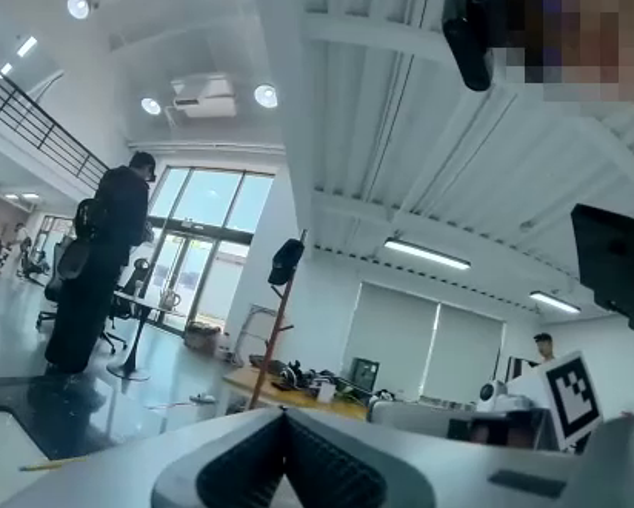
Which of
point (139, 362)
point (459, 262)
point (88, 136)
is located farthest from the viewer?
point (88, 136)

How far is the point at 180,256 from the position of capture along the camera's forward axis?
4816mm

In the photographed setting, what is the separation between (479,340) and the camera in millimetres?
4294

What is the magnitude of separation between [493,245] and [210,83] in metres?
5.745

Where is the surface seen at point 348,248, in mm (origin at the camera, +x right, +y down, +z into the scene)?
(575, -103, 4290)

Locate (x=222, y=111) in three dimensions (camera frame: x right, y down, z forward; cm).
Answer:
(-204.5, -335.2, 478.5)

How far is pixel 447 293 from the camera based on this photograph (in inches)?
175.31

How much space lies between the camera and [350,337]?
164.56 inches

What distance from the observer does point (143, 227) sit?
1313 millimetres

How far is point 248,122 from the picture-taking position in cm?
501.9

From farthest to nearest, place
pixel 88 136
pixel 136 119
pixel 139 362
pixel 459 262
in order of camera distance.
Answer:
1. pixel 136 119
2. pixel 88 136
3. pixel 459 262
4. pixel 139 362

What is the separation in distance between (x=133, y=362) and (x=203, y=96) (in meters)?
5.037

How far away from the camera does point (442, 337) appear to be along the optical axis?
4299mm

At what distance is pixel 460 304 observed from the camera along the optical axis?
439.6 centimetres

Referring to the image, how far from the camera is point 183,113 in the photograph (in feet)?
16.023

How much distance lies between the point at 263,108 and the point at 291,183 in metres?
3.287

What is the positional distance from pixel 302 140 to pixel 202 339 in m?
3.777

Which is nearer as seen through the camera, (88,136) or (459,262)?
(459,262)

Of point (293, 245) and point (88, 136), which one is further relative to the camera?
point (88, 136)

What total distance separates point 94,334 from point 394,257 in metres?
4.222

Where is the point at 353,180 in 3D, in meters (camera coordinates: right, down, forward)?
(0.401, -0.803, 2.569)

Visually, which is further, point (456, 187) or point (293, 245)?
point (456, 187)

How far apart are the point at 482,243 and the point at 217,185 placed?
550.1 centimetres
